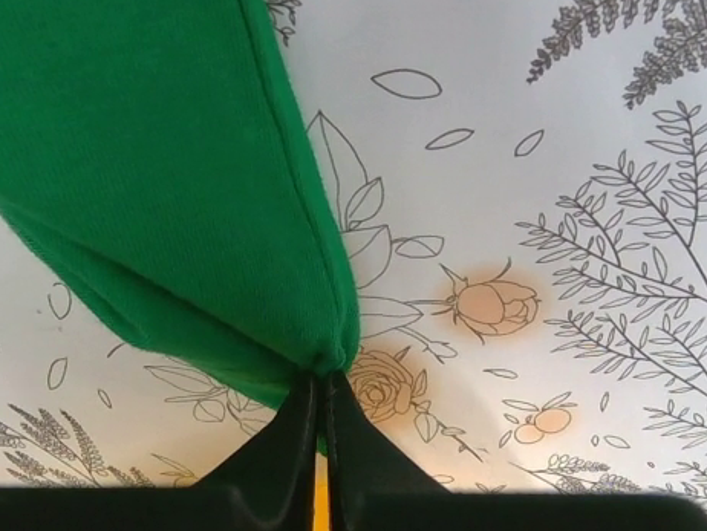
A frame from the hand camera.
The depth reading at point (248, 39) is 104 mm.
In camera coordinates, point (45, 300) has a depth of 135 mm.
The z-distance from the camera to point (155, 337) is 136 mm.
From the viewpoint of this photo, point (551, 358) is 148 mm away.
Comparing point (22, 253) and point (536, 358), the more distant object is point (536, 358).
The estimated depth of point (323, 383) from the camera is 132 mm.
